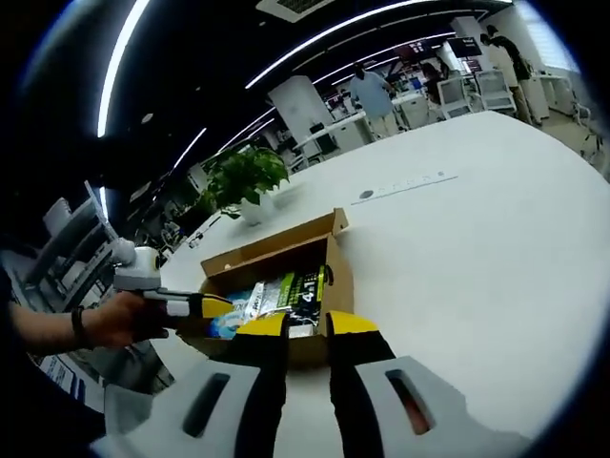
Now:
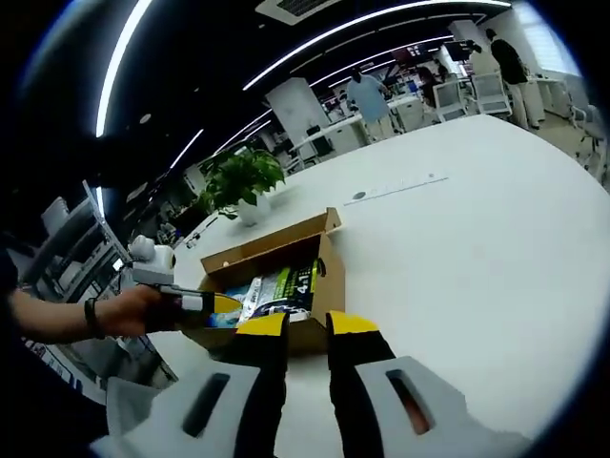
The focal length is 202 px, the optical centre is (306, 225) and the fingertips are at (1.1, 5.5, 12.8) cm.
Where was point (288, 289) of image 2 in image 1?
[293, 297]
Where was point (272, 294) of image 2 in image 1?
[275, 301]
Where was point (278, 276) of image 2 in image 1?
[282, 282]
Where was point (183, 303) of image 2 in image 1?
[168, 309]
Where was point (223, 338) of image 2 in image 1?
[224, 345]
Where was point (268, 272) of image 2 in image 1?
[271, 277]
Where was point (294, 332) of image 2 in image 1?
[299, 344]
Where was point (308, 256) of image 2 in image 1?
[314, 261]
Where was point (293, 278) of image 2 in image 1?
[297, 284]
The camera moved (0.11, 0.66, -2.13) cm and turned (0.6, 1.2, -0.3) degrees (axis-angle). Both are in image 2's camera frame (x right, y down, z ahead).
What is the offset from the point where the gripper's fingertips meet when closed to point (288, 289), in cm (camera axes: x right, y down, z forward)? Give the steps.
In image 1: (293, 297)
Lens distortion: small
Corrected for the turn = (293, 297) rotated by (-0.6, -1.2, 0.3) degrees = (288, 299)
Parallax in y = 299 - 289 = 10 px
Pixels from centre = 299 - 225 = 74 px
Depth = (focal length × move down - pixels from centre × move ahead) / parallax = (202 × 0.66 - 74 × (-2.13)) / 10 = (133.32 - (-157.62)) / 10 = 290.94 / 10 = 29.1 cm
Right of the camera ≈ -2.6 cm
Down from the camera ≈ 9.7 cm
Offset = (right, down, depth) - fingertips = (-2.6, 9.7, 29.1) - (1.1, 5.5, 12.8) = (-3.7, 4.2, 16.3) cm
Between the fingers? no
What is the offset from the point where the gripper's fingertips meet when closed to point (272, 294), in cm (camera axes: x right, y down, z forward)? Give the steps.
In image 1: (275, 301)
Lens distortion: small
Corrected for the turn = (275, 301) rotated by (-0.6, -1.2, 0.3) degrees = (270, 304)
Parallax in y = 304 - 294 = 10 px
Pixels from centre = 304 - 225 = 79 px
Depth = (focal length × move down - pixels from centre × move ahead) / parallax = (202 × 0.66 - 79 × (-2.13)) / 10 = (133.32 - (-168.27)) / 10 = 301.59 / 10 = 30.2 cm
Right of the camera ≈ -5.3 cm
Down from the camera ≈ 10.9 cm
Offset = (right, down, depth) - fingertips = (-5.3, 10.9, 30.2) - (1.1, 5.5, 12.8) = (-6.4, 5.4, 17.4) cm
Between the fingers? no
